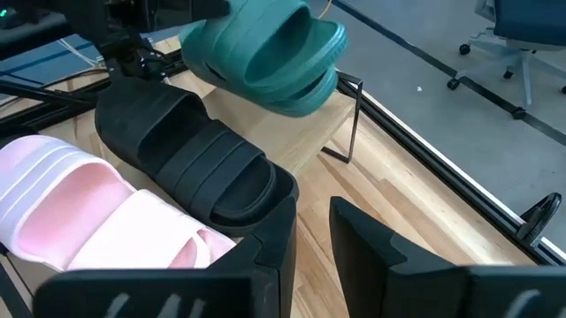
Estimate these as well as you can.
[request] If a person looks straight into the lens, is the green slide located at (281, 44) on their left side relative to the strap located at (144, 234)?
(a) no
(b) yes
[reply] b
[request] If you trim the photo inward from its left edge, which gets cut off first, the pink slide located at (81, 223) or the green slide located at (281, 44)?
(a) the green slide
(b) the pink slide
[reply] b
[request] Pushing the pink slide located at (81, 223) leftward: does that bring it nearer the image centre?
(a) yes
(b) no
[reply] b
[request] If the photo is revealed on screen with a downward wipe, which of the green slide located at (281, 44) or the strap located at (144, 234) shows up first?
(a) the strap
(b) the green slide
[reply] b
